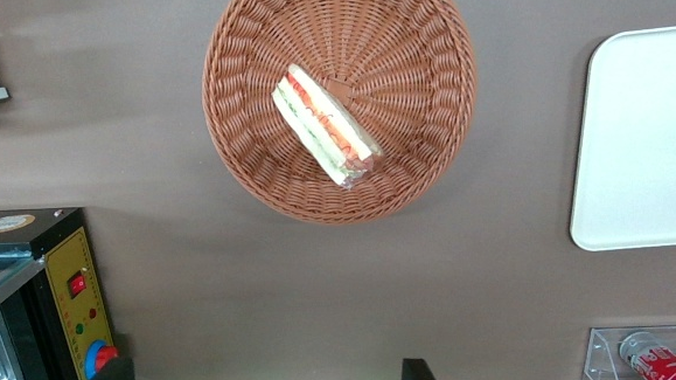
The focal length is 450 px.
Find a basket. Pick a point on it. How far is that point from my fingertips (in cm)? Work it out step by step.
Where the fingertips would meet: pixel (271, 365), depth ≈ 16.3 cm
Basket: pixel (350, 12), depth ≈ 49.2 cm
Ahead = object depth - fingertip depth = 49.2 - 16.3 = 32.9 cm
Right of the fingertips ≈ 6.1 cm
Down from the fingertips ≈ -27.9 cm
Total distance = sqrt(ahead^2 + right^2 + down^2) = sqrt(32.9^2 + 6.1^2 + (-27.9)^2) = 43.6 cm
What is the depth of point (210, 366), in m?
0.69
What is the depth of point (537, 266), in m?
0.61
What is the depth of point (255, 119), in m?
0.54
